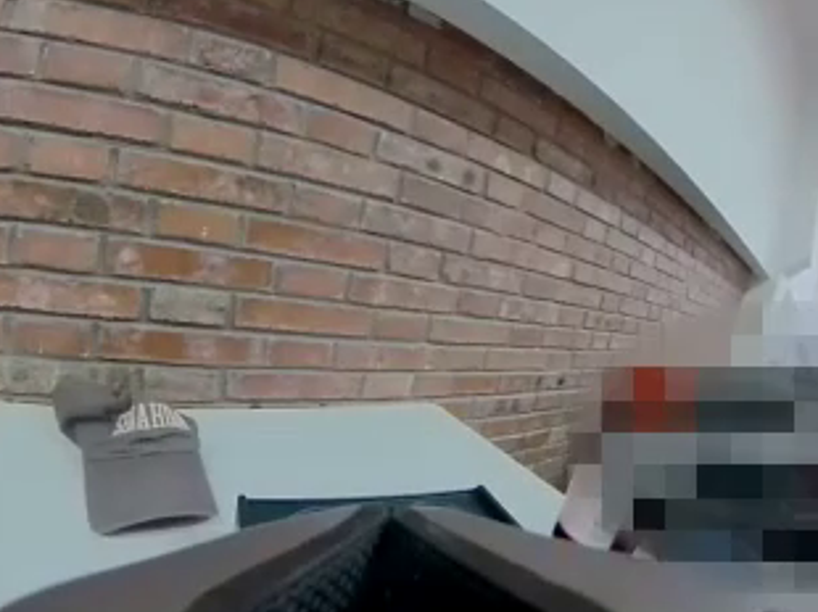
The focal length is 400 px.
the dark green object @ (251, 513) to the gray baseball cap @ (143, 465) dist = 13.2 cm.
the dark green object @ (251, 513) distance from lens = 29.2 cm.
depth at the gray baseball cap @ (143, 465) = 33.5 cm.
